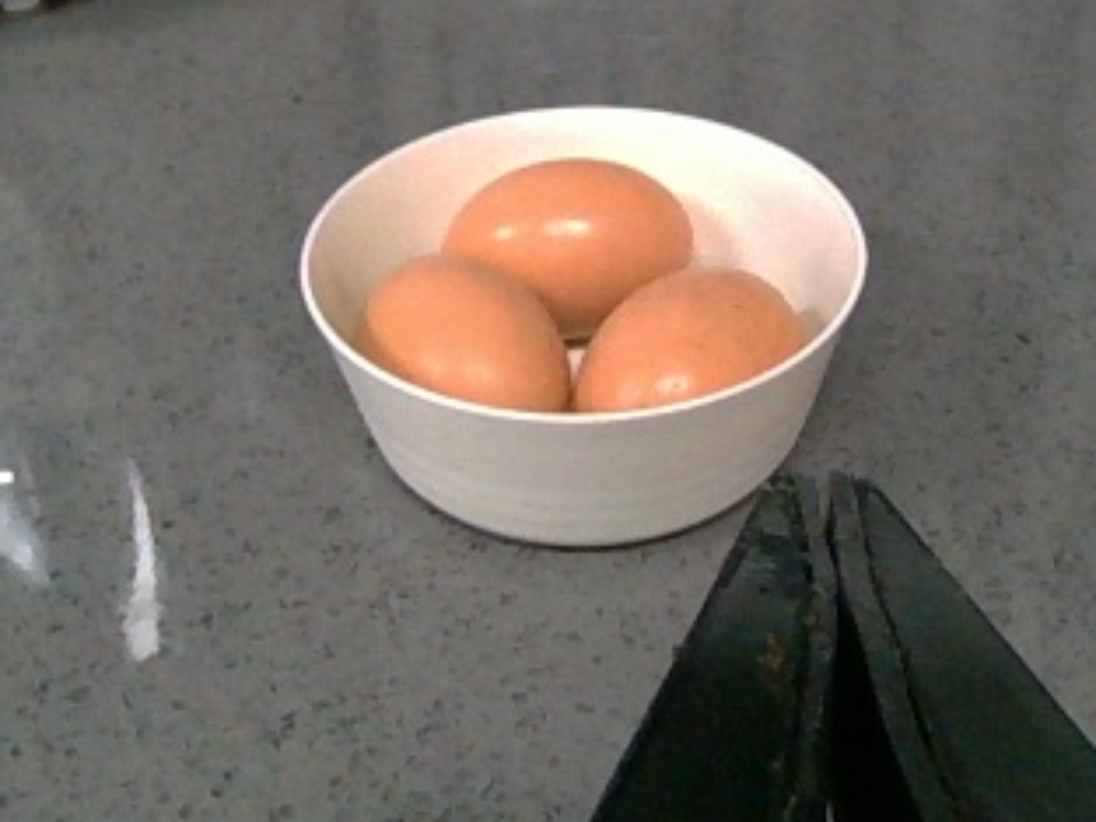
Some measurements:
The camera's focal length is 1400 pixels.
To grasp the white bowl near (x=628, y=477), what opening width is needed (mm)?
=> 109 millimeters
How far is the brown egg near (x=698, y=330) away from the white bowl near (x=628, y=477) (mm)?
=> 33 millimeters
Measure the brown egg near (x=698, y=330) for me, longest side. [mm]
=> 45 millimeters
